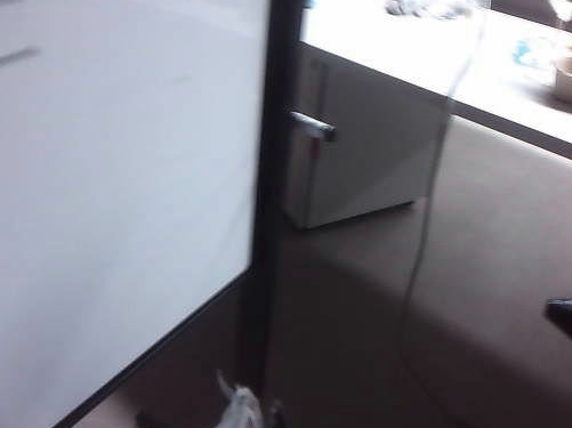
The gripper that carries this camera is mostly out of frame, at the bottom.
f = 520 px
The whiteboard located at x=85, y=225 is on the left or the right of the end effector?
Left.
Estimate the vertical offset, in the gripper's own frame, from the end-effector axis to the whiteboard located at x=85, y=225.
Down 3.9 in.
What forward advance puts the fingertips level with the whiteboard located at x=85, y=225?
9.5 in.
